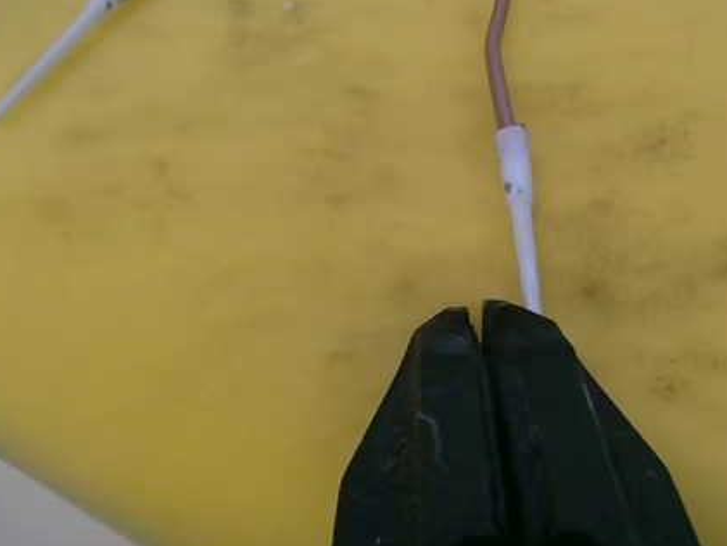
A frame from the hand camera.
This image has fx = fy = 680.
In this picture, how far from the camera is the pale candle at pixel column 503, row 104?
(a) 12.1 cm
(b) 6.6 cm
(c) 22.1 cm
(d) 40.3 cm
(a)
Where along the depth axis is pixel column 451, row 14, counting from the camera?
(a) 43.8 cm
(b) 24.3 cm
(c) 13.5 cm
(c)
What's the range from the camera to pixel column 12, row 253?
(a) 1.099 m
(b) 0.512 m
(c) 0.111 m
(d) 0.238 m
(c)
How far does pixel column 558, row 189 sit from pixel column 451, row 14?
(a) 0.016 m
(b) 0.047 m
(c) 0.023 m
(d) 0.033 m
(b)
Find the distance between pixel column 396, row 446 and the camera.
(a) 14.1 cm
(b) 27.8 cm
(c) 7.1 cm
(c)
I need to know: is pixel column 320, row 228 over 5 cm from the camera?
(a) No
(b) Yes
(b)
